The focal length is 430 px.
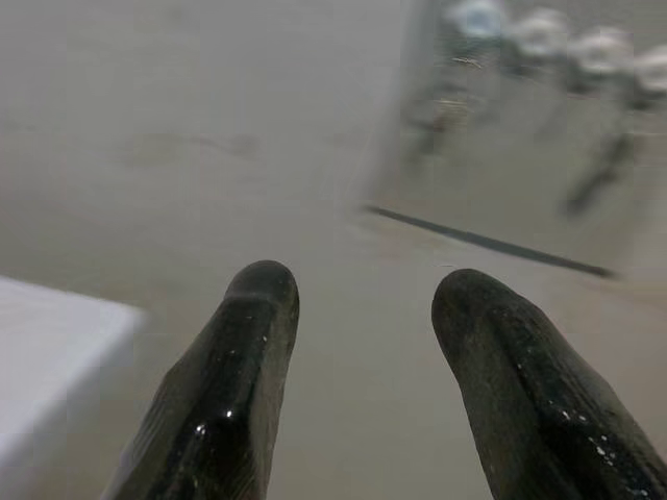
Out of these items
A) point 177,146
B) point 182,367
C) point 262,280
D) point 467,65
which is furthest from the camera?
point 177,146

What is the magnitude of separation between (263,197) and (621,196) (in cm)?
37.8

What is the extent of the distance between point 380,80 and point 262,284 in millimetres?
384

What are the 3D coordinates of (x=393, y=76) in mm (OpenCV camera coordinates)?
(54, -170, 420)

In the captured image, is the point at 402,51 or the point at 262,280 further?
the point at 402,51

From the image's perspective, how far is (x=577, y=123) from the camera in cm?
41.9

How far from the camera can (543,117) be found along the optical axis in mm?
419

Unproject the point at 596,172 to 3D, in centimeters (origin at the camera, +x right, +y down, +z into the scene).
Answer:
(26.4, -7.8, 43.3)

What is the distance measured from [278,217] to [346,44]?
191 millimetres

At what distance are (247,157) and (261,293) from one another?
40.0 cm

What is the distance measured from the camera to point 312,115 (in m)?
0.438

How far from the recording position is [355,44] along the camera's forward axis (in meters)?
0.414

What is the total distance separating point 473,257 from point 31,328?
424 millimetres

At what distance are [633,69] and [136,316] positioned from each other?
0.523m

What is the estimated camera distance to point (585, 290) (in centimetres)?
48.0

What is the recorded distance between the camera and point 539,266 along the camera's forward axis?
473 millimetres

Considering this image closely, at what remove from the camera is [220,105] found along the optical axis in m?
0.441

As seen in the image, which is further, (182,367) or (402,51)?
(402,51)

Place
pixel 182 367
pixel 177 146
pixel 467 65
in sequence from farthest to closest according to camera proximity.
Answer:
pixel 177 146, pixel 467 65, pixel 182 367

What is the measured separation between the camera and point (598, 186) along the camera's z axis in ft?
1.438

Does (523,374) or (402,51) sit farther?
(402,51)

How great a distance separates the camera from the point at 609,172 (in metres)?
0.432

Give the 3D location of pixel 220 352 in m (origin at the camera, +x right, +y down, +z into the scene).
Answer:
(-0.018, 0.016, 0.063)
